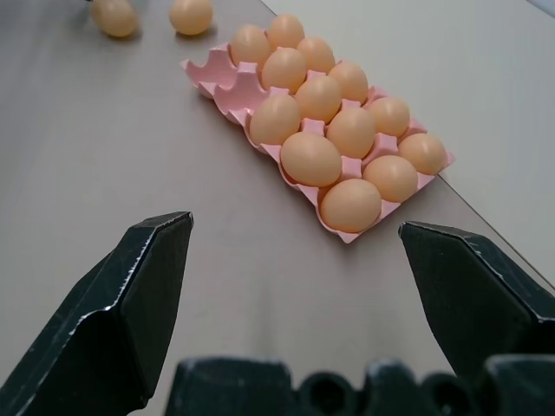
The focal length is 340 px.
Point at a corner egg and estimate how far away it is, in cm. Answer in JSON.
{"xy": [392, 173], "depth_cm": 26.1}
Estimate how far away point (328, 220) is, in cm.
25.4
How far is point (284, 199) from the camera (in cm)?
28.8
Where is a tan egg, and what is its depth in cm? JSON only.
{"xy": [422, 149], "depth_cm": 27.8}
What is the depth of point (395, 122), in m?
0.290
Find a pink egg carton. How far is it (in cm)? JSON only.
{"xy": [234, 87], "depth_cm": 31.9}
